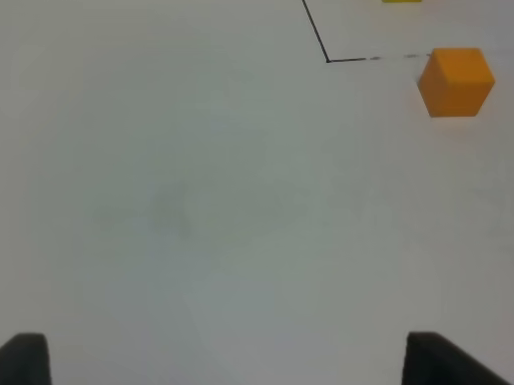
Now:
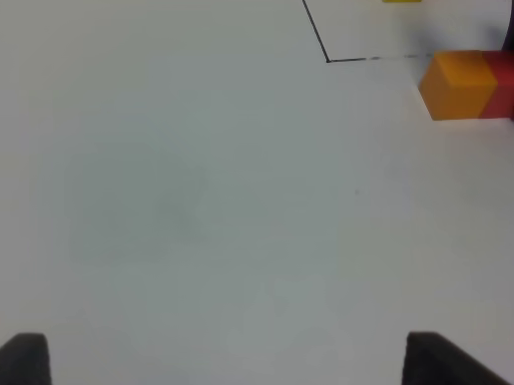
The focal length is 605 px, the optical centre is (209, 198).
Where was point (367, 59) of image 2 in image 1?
[367, 59]
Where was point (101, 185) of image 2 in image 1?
[100, 185]
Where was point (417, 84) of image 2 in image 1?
[416, 81]
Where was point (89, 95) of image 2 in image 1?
[89, 96]
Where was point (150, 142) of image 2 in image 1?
[149, 142]
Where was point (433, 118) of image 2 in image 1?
[431, 115]
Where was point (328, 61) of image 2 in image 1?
[328, 61]
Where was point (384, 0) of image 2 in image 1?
[384, 0]
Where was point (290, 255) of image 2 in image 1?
[289, 254]
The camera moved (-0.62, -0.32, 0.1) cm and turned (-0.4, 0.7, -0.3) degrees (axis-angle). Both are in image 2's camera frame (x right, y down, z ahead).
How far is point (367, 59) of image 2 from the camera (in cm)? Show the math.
In image 1: (367, 59)
Lens distortion: small
Corrected for the turn = (367, 59) rotated by (0.4, -0.7, 0.3) degrees = (360, 56)
Disparity in x = 360 - 367 = -7 px, too small to triangulate
Estimated depth: about 54.7 cm
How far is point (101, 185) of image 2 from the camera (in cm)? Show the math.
In image 1: (100, 185)
Lens distortion: small
Corrected for the turn = (100, 185) rotated by (0.4, -0.7, 0.3) degrees = (92, 180)
Disparity in x = 92 - 101 = -9 px, too small to triangulate
Estimated depth: about 45.0 cm
